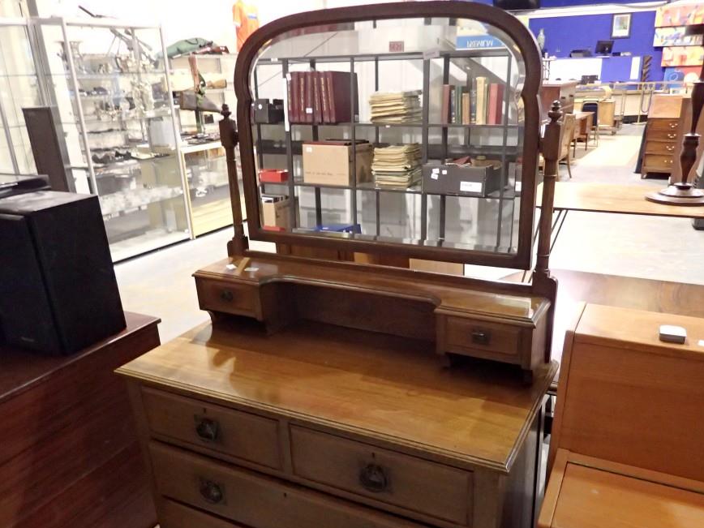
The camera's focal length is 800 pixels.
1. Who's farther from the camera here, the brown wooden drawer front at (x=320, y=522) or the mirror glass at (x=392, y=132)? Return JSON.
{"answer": "mirror glass"}
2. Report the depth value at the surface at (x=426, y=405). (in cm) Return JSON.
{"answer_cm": 167.8}
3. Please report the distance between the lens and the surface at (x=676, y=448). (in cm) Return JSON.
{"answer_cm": 164.8}
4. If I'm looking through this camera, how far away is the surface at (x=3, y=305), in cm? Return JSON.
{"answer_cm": 194.6}
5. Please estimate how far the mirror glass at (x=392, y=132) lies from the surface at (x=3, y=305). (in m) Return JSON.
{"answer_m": 1.244}
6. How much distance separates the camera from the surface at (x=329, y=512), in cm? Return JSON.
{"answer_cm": 173.3}
